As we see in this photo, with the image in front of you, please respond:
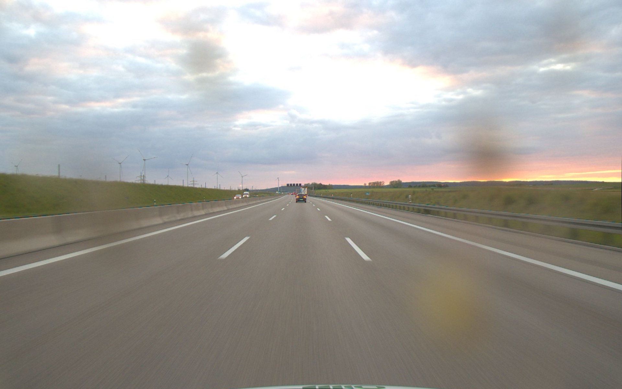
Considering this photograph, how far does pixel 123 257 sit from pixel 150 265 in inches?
63.4

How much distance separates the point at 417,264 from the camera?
1134cm

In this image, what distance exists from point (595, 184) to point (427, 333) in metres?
20.9

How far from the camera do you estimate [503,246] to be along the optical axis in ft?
50.0

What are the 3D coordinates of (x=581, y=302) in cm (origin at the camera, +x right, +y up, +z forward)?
(378, -152, 746)

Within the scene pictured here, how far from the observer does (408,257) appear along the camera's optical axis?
12.5 m

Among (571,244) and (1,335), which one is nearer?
(1,335)

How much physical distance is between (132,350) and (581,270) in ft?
29.3

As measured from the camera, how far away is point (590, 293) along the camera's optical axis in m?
8.19

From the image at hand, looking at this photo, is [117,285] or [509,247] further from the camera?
[509,247]

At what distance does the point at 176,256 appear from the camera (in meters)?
12.5

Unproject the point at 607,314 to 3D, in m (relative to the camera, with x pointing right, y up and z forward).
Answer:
(3.73, -1.51, 6.69)

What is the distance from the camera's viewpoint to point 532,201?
90.9 ft

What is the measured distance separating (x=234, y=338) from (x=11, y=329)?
97.2 inches

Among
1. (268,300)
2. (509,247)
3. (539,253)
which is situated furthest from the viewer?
(509,247)

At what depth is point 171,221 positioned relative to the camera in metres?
26.1

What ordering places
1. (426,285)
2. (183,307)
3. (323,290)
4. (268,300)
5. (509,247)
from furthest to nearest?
(509,247) > (426,285) > (323,290) > (268,300) > (183,307)

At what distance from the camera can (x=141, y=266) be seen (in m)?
10.8

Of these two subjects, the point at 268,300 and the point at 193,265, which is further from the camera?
the point at 193,265

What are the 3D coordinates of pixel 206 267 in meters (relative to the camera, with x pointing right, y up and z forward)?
(-2.25, -1.49, 10.71)

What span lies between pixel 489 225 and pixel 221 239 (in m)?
13.9

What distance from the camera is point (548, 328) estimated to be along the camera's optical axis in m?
6.00

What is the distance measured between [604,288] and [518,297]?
1.82 meters
